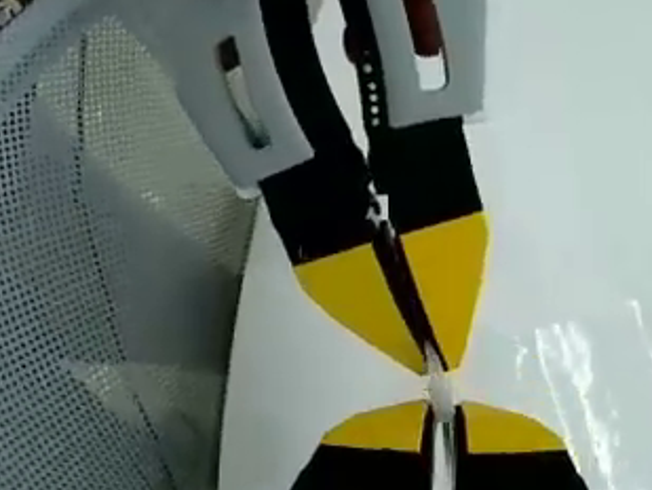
**Question:** How far is the point at [368, 450] from where the picture was taken? [inches] Leave out the unit.
**Answer:** 3.4

**Question:** For the point at [591, 180] and the point at [537, 11], whose distance to the camera is larger?
**Answer:** point at [537, 11]

**Question:** What's the straight distance from the point at [368, 450] over to the point at [568, 267]? [inches] Leave out the unit.
**Answer:** 7.5

